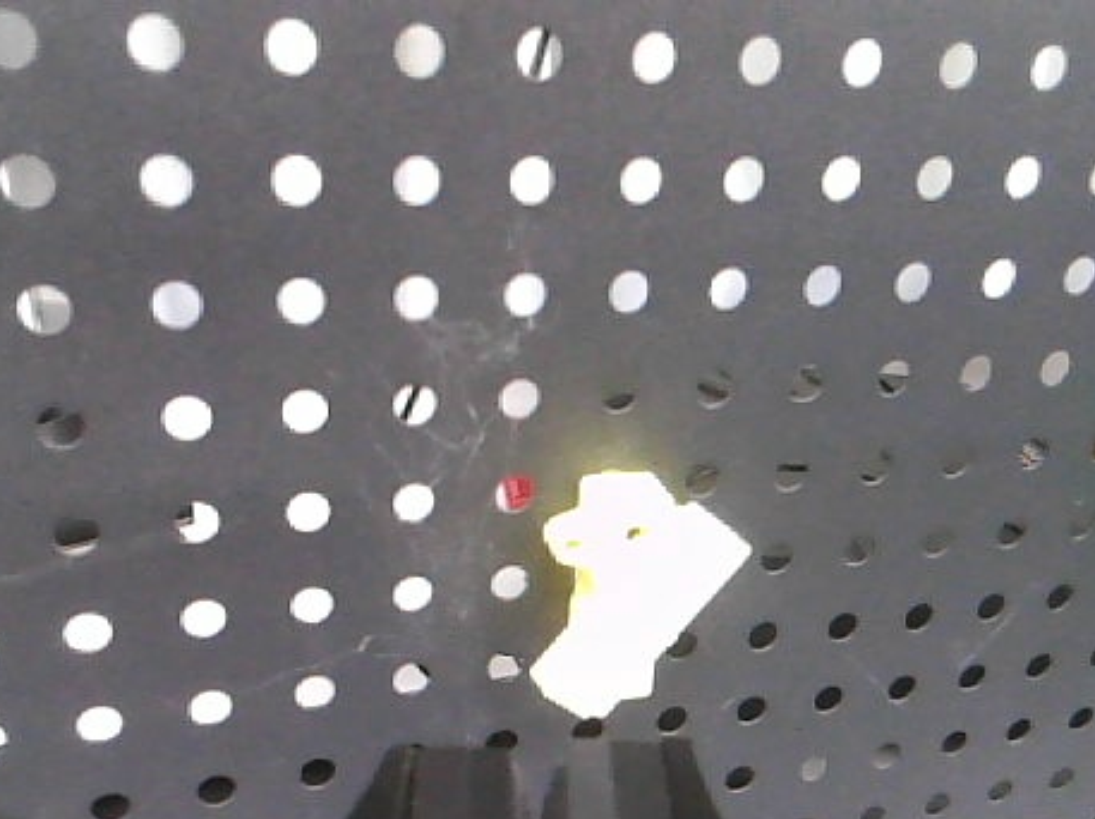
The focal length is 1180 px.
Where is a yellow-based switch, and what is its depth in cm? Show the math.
Pixel: (650, 556)
Edges: (540, 689), (674, 502)
Size in the image = √((674 − 540)² + (689 − 502)²) = 230 px
Actual size ≈ 3.6 cm
Distance = focal length × actual size / size in the image = 1180 × 3.6 / 230 = 18.5 cm
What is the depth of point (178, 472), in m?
0.168
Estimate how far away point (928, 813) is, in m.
0.249
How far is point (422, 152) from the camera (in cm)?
15.9
